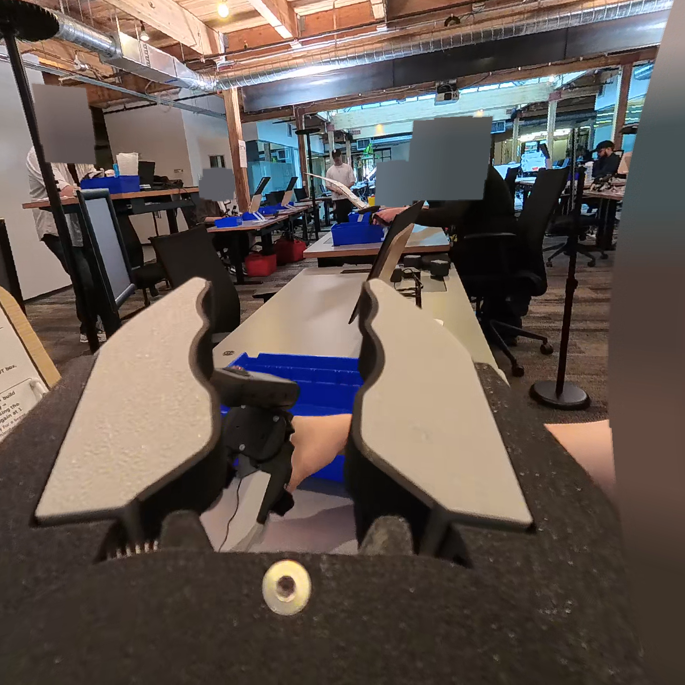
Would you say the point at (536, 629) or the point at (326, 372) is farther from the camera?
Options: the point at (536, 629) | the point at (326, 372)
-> the point at (326, 372)
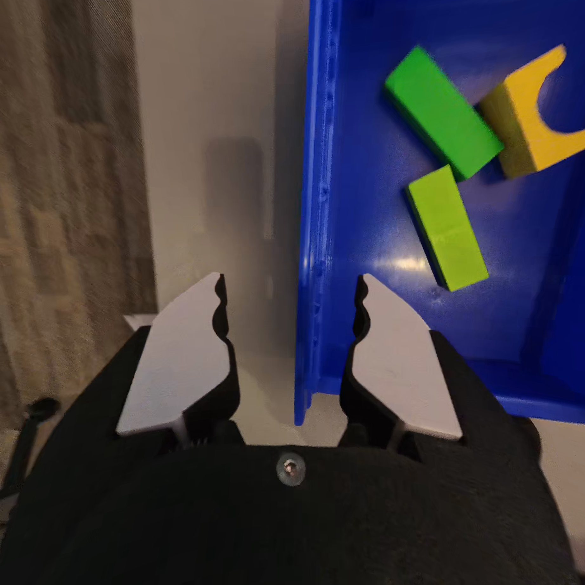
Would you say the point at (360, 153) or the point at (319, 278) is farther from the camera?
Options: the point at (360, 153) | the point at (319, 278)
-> the point at (360, 153)
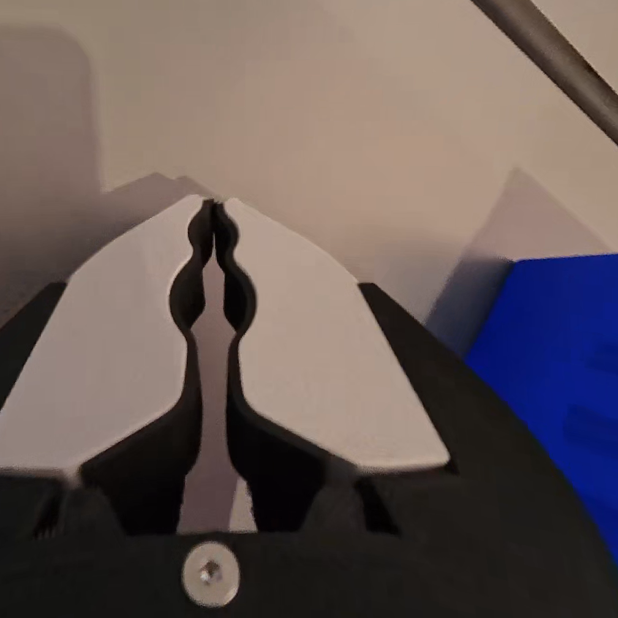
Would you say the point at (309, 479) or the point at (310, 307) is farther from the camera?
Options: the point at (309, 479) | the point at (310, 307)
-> the point at (310, 307)
